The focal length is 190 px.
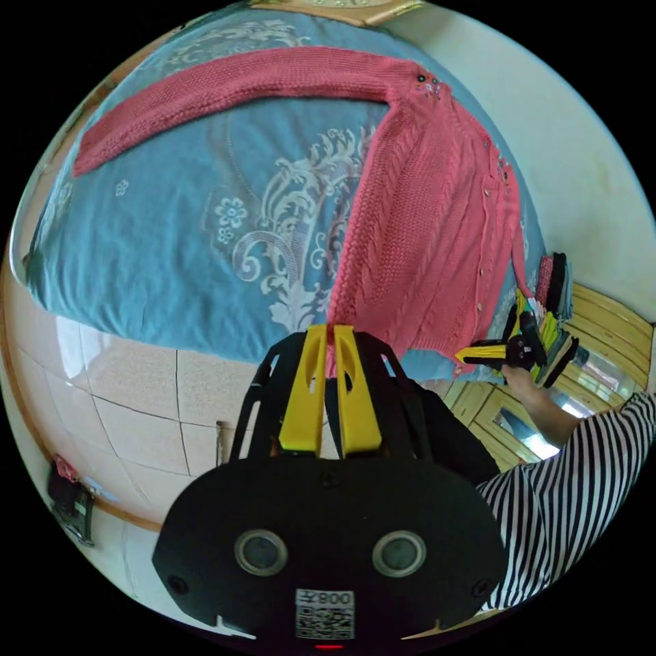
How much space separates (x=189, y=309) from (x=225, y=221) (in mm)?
118

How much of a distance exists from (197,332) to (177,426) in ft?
3.530

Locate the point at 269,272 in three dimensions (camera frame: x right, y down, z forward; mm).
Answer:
(-79, -78, 231)

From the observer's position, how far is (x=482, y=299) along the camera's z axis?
1.399 ft

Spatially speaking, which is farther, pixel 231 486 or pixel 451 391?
pixel 451 391

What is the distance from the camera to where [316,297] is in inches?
10.47

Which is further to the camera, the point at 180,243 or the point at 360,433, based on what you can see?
the point at 180,243

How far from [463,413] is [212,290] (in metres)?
2.189

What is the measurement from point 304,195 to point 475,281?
0.446m

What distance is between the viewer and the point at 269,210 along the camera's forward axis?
0.203 metres

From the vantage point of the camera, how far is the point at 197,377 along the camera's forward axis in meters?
0.771

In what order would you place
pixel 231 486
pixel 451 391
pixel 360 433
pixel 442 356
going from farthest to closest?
pixel 451 391, pixel 442 356, pixel 360 433, pixel 231 486

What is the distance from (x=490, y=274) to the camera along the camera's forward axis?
1.344ft

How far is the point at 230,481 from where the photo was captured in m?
0.044

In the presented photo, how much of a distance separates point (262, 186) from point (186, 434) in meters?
1.289

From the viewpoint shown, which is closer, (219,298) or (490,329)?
(219,298)

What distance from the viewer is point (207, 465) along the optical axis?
985mm

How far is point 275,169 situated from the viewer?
183 mm

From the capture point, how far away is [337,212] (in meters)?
0.234

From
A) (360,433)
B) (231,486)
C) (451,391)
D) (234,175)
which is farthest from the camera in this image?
(451,391)

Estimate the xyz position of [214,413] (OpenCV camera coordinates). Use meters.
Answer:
(-0.635, 0.427, 0.877)

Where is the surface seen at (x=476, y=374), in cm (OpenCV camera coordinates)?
(56.9, 15.9, 61.7)

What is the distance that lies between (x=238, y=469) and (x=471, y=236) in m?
0.534
